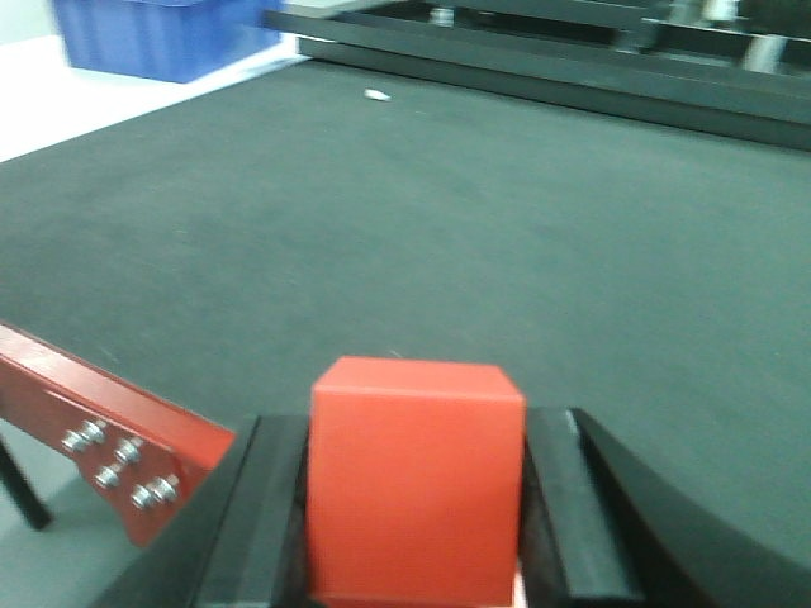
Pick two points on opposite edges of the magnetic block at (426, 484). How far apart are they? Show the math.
Physical size ~ 3.4 cm
Endpoints: (310, 478), (519, 490)
Size in pixels = sqrt((519 - 310)**2 + (490 - 478)**2) = 209 px
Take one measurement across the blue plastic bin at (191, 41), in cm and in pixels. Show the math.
Physical size ~ 46.0 cm
Endpoints: (65, 41), (278, 41)
Size in pixels = 278 - 65 = 213 px
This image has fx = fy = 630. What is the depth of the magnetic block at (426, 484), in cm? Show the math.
Distance from the camera = focal length * physical size / size in pixels = 630 * 3.4 / 209 = 10.2 cm
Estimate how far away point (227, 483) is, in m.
0.096
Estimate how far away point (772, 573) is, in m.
0.068
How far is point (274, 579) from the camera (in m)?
0.077
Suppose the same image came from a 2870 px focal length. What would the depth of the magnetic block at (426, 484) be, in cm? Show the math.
Distance from the camera = focal length * physical size / size in pixels = 2870 * 3.4 / 209 = 46.7 cm
